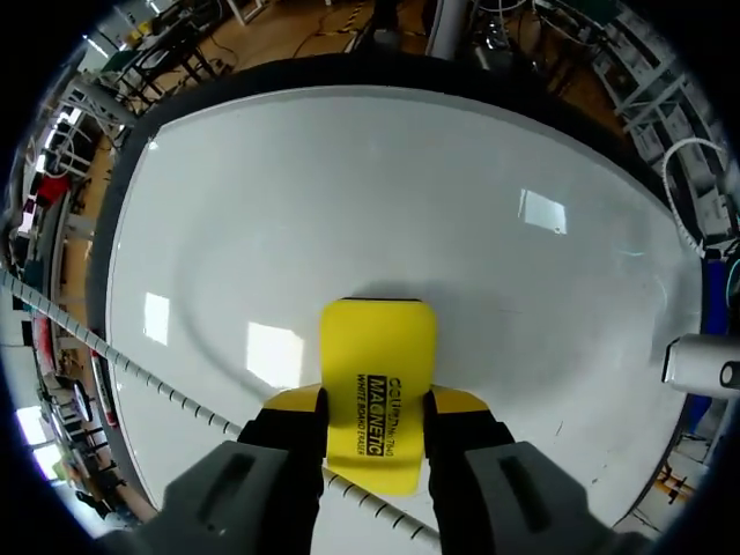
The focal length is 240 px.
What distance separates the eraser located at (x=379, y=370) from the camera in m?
0.104

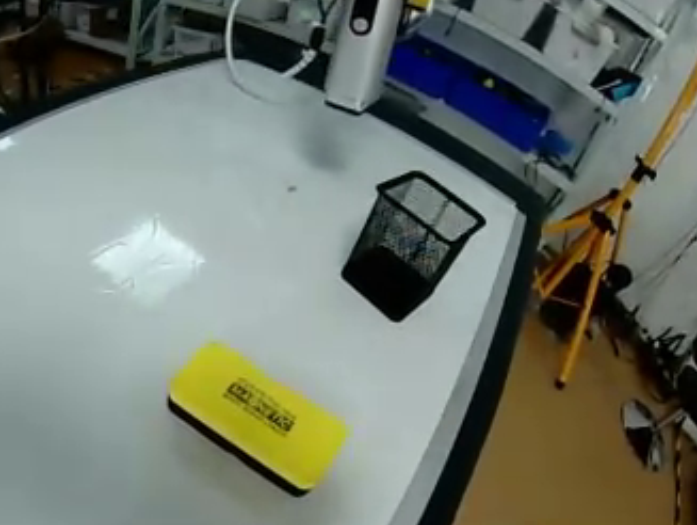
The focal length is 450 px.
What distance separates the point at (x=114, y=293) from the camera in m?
0.306

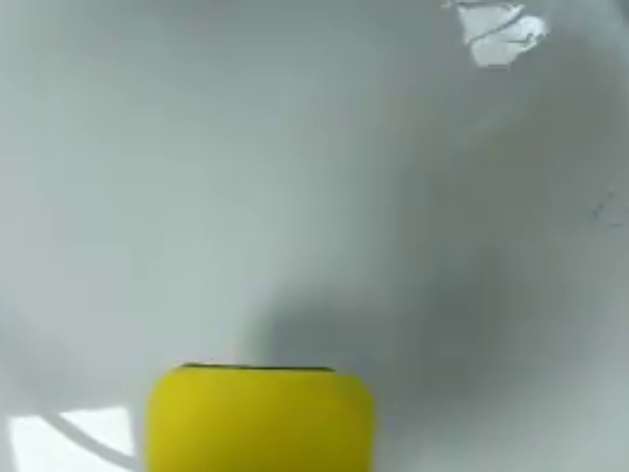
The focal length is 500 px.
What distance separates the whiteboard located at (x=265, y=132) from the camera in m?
0.207

